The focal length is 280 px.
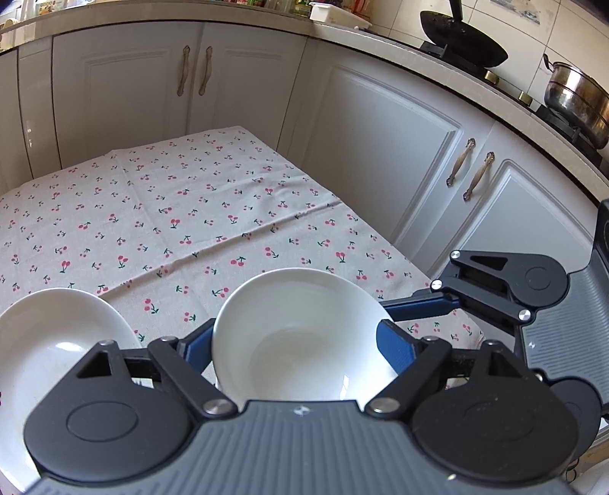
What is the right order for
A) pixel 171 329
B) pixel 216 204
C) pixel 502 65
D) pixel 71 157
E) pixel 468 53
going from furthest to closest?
pixel 502 65 → pixel 468 53 → pixel 71 157 → pixel 216 204 → pixel 171 329

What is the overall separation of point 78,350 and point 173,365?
0.199 metres

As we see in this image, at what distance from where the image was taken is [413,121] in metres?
0.632

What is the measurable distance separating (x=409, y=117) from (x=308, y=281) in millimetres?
656

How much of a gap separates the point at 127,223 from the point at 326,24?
758mm

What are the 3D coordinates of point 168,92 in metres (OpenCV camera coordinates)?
(-0.344, -0.422, 0.587)

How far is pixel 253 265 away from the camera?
31.0 cm

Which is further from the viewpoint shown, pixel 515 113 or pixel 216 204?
pixel 515 113

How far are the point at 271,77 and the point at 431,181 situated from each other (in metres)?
0.576

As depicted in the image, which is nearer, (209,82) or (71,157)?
(71,157)

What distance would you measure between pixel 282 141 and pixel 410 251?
1.992 ft

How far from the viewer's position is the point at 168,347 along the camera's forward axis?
90 millimetres

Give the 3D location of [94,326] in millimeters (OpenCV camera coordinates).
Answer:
(-174, 60, 186)

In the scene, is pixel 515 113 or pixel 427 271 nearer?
pixel 515 113

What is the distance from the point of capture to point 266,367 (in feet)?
0.482

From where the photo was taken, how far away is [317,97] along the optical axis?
31.90 inches

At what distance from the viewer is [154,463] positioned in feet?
0.126

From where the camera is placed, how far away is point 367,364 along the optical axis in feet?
0.523

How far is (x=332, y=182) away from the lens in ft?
3.003

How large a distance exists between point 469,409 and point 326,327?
128 mm

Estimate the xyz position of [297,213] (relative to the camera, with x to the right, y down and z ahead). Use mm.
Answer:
(-6, -57, 384)

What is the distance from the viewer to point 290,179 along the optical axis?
448 mm

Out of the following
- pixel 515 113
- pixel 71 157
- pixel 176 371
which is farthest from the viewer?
pixel 71 157
